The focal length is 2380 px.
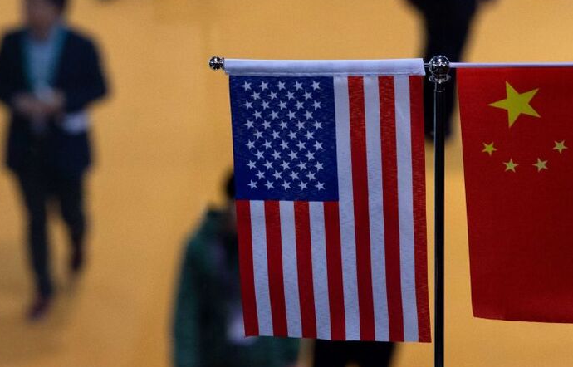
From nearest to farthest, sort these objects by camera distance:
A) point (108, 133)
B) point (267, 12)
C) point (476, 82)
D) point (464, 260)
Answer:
point (476, 82) → point (464, 260) → point (108, 133) → point (267, 12)

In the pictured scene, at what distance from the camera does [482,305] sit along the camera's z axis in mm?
5308

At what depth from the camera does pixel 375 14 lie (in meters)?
15.2

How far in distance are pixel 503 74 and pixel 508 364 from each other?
15.9 feet

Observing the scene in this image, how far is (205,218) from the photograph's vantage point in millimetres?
9015

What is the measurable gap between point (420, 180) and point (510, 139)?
0.22m

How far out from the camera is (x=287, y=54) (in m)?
14.5

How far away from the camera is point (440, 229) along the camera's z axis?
194 inches

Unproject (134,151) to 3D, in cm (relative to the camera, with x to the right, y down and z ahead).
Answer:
(-83, -17, 1297)

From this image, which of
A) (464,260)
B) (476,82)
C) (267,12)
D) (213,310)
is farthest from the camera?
(267,12)

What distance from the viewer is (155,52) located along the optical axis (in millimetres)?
14955

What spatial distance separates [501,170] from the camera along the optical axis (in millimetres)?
5071

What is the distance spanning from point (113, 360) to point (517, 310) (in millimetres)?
4853

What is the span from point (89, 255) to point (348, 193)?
6.20 m

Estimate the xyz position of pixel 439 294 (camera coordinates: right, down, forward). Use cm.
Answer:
(32, 23, 501)

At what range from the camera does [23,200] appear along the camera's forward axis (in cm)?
1151

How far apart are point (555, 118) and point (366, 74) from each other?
407mm

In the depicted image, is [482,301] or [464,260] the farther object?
[464,260]

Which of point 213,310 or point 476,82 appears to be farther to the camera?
point 213,310

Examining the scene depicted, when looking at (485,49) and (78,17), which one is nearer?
(485,49)

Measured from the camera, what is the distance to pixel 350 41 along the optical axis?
14.5 m

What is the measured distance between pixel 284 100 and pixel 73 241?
6328mm

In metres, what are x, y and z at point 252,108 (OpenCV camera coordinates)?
(-0.07, -0.16, 5.06)
